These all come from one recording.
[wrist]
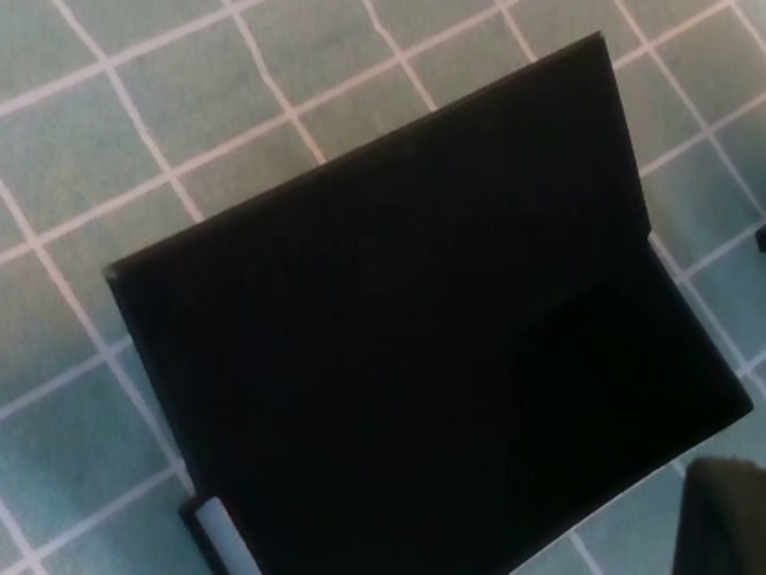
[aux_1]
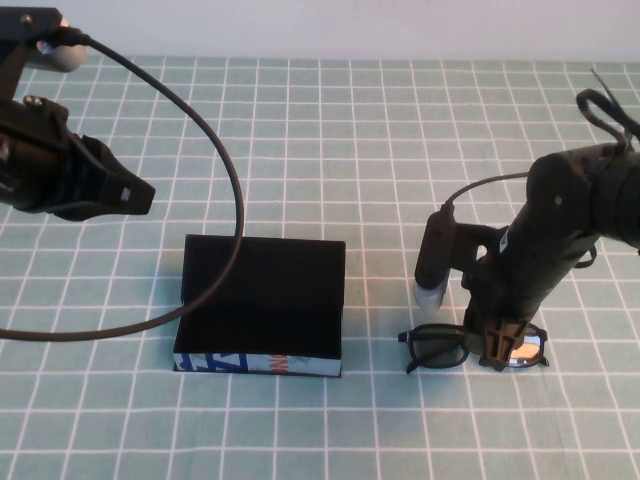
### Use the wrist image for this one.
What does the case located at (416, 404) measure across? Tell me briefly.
Side to side, the width of the case located at (416, 404) is about 167 millimeters.

